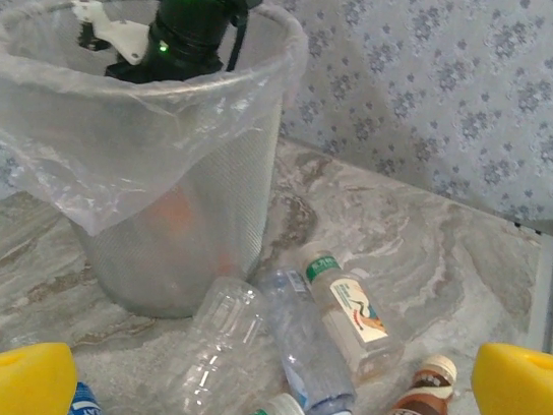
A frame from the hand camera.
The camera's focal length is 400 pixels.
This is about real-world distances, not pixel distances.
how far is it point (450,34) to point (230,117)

45.5 cm

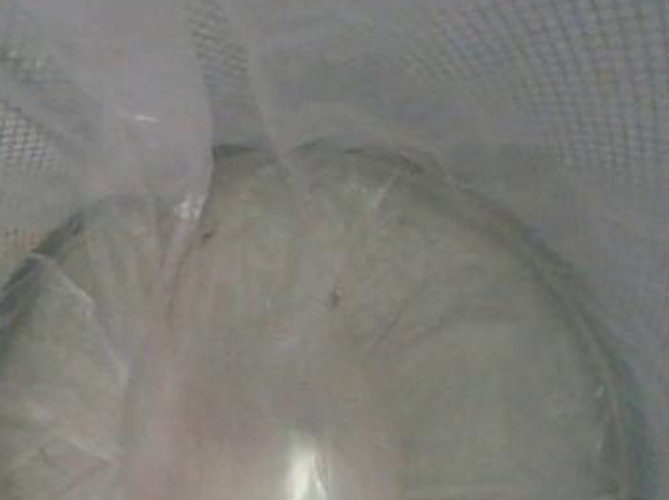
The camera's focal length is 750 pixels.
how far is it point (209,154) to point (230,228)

2.5 cm

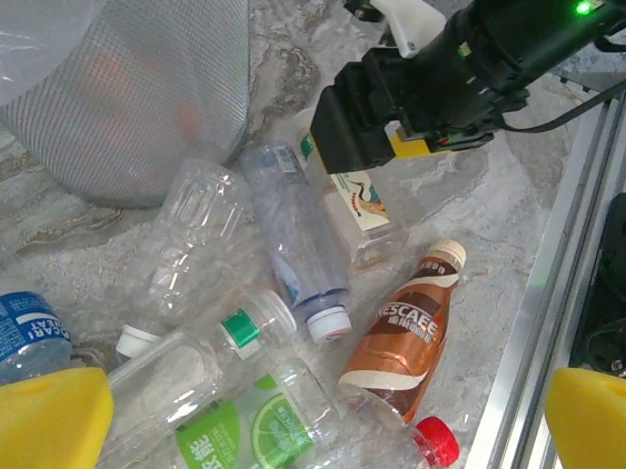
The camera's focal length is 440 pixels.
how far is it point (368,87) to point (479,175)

23.3 cm

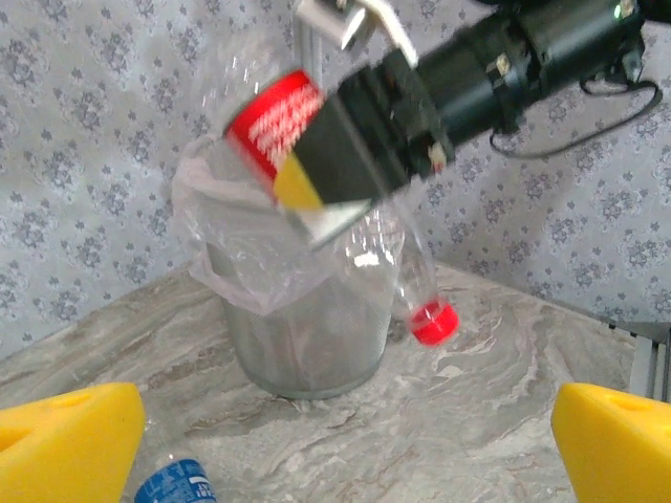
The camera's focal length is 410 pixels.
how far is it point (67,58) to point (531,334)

73.2 cm

